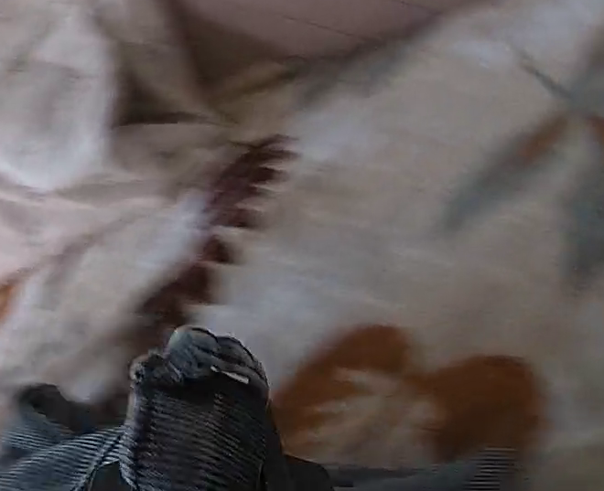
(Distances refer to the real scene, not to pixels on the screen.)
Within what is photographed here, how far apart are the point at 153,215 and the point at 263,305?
0.129m

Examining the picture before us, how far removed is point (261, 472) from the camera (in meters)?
0.093

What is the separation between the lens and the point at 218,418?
9.5cm

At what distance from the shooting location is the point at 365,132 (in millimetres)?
287

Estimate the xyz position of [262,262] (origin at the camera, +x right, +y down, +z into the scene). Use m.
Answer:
(-0.019, 0.008, 0.264)

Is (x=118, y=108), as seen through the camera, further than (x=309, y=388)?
Yes

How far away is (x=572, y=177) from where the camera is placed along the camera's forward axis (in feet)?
0.668

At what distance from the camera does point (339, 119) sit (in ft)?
1.002

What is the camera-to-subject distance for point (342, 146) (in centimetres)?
28.9

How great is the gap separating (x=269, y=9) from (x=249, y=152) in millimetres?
95

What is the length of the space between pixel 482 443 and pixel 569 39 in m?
0.199

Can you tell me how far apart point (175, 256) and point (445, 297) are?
15.8 cm

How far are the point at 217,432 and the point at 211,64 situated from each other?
313mm

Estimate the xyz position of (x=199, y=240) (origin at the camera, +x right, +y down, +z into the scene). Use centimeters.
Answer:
(-5.5, -0.3, 29.8)

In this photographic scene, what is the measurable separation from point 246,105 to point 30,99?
139 mm

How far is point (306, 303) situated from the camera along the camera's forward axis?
23.7 cm

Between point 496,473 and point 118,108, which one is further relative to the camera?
point 118,108

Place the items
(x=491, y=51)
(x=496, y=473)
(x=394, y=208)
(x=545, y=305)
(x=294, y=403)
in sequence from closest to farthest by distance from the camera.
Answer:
(x=496, y=473) → (x=545, y=305) → (x=294, y=403) → (x=394, y=208) → (x=491, y=51)

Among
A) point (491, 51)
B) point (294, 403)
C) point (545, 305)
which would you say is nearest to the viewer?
point (545, 305)

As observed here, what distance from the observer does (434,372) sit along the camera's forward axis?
18.8 centimetres

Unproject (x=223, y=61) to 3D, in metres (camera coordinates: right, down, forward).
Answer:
(-0.049, -0.123, 0.360)

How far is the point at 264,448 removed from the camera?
0.096m

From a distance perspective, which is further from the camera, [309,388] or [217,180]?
[217,180]
